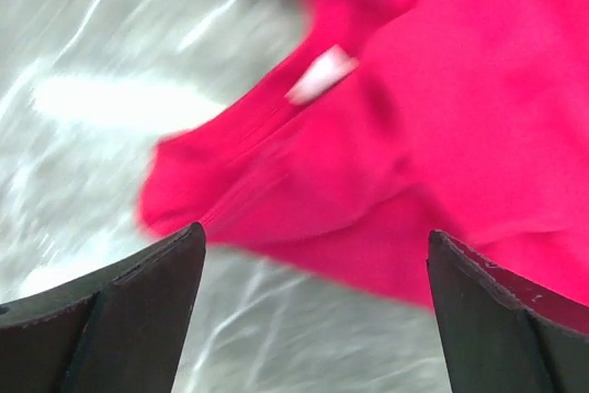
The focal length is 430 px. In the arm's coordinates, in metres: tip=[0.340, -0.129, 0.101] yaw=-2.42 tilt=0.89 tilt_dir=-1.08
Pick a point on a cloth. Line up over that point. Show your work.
Cloth: pixel (505, 115)
Where the gripper would land: (281, 217)
Gap right in the picture ~ 0.132 m
Gap up in the picture ~ 0.059 m
Picture right, in the arm's axes = (cos(yaw), sin(yaw)) = (cos(-2.42), sin(-2.42)) = (-0.751, -0.661)
Picture up, in the arm's axes = (-sin(yaw), cos(yaw)) = (0.661, -0.751)
Move = gap right * picture right + gap up * picture up = 0.132 * (-0.751, -0.661) + 0.059 * (0.661, -0.751) = (-0.060, -0.132) m
New position = tip + move = (0.340, -0.129) + (-0.060, -0.132) = (0.280, -0.261) m
Distance to move = sqrt((-0.060)**2 + (-0.132)**2) = 0.145 m
Already lined up (within 0.02 m)? 0.145 >= 0.02, so no
